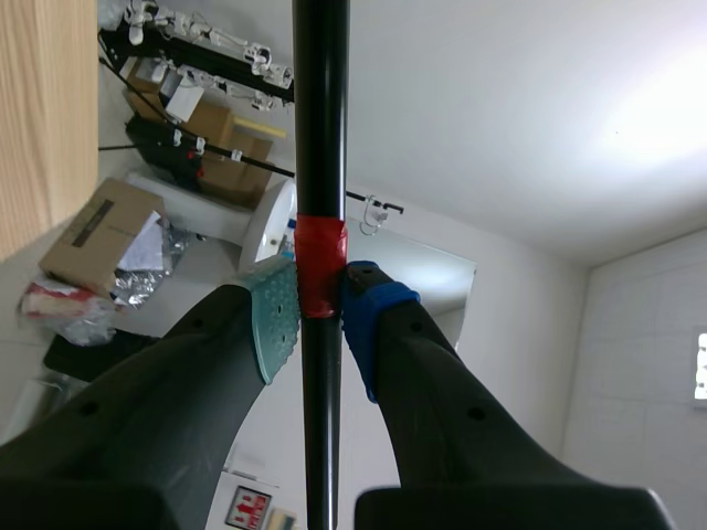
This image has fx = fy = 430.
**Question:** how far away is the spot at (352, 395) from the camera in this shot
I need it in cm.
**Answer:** 239.4 cm

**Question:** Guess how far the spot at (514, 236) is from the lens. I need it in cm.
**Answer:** 268.5 cm

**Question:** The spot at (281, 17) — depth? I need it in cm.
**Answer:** 158.4 cm

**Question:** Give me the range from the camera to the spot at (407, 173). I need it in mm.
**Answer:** 2365 mm

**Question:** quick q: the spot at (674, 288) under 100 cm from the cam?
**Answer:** no

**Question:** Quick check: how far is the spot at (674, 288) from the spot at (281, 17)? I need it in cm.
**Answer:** 212.1 cm

